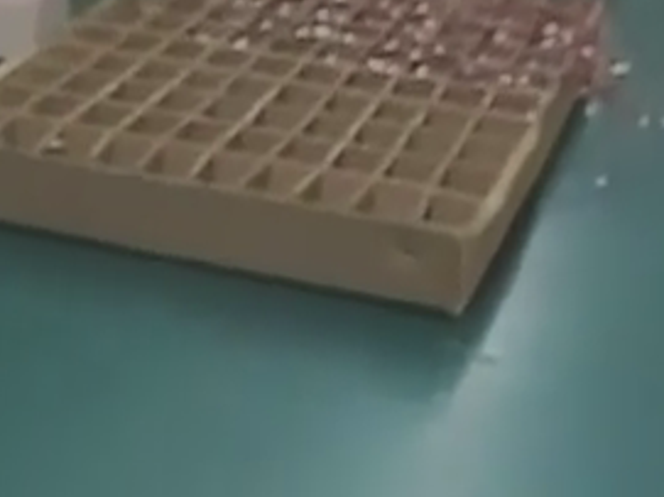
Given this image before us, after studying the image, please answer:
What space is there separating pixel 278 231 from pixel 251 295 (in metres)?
0.034

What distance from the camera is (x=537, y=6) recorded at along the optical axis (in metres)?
1.079

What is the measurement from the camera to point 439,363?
30.23 inches

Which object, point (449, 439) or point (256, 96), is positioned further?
point (256, 96)

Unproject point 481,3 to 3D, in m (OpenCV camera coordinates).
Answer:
(0.091, -0.150, 1.083)

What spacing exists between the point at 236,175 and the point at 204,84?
0.106 m

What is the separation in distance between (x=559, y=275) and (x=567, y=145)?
11.4 centimetres

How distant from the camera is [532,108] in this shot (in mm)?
940

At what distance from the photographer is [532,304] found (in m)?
0.815

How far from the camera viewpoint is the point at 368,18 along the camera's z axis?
105.9 centimetres

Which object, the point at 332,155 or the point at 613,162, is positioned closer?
the point at 332,155

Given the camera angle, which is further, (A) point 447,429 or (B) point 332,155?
(B) point 332,155

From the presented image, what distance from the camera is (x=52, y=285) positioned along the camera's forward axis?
0.801m

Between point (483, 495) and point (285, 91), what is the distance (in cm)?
27.6

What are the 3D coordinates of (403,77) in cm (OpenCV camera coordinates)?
(3.9, -9.4, 96.5)

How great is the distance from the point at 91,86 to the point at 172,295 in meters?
0.164

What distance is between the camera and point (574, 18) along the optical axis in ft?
3.461

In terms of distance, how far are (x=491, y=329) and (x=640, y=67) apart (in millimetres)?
282

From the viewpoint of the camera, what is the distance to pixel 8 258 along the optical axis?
82.2cm

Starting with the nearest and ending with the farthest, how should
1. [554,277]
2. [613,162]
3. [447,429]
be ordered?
[447,429] < [554,277] < [613,162]

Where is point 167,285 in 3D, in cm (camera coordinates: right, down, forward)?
(-7.8, 1.7, 81.6)

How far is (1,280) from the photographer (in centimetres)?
79.1

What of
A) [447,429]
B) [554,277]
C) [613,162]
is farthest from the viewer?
[613,162]
